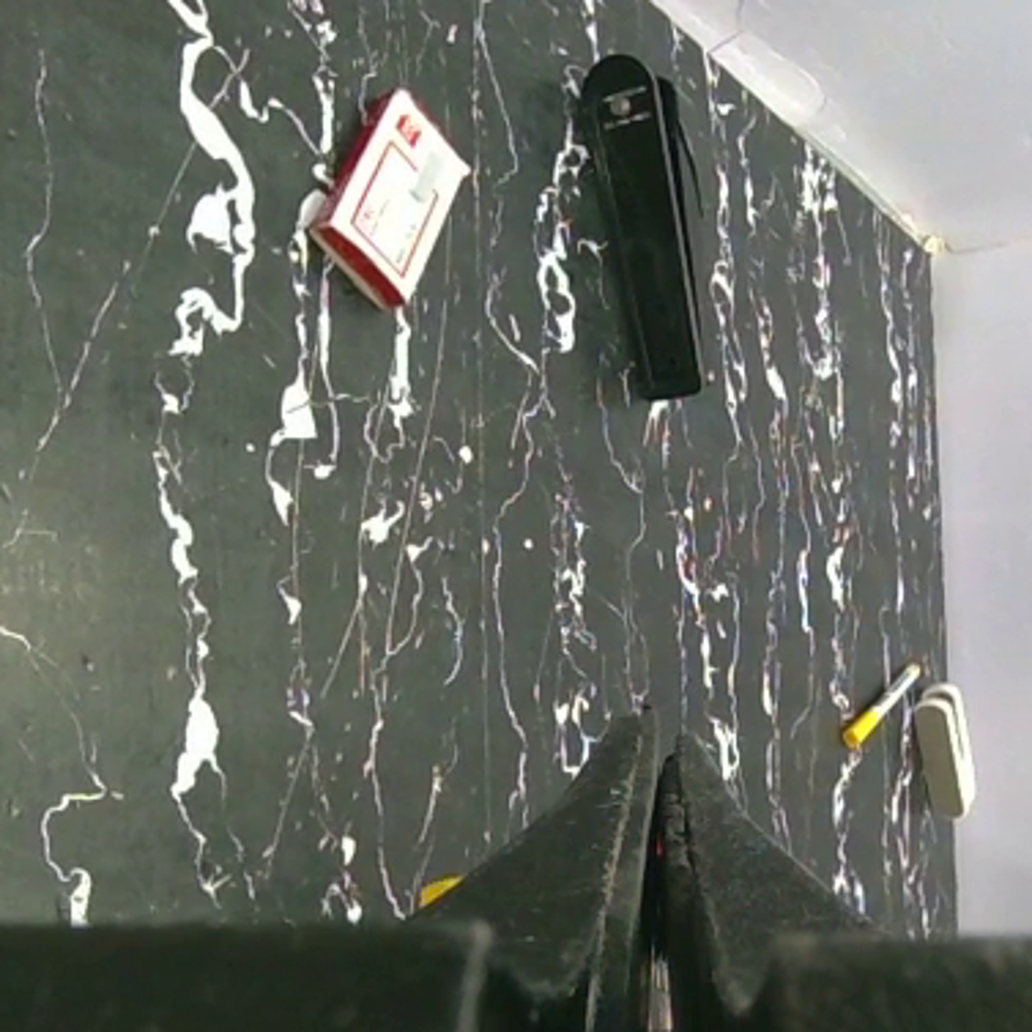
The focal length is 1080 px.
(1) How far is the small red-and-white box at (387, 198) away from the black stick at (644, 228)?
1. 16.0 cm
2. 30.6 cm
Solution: 1. 16.0 cm
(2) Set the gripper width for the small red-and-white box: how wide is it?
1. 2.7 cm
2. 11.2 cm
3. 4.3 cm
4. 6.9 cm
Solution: 3. 4.3 cm
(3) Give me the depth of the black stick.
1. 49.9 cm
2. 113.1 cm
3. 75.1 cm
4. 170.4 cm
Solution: 1. 49.9 cm
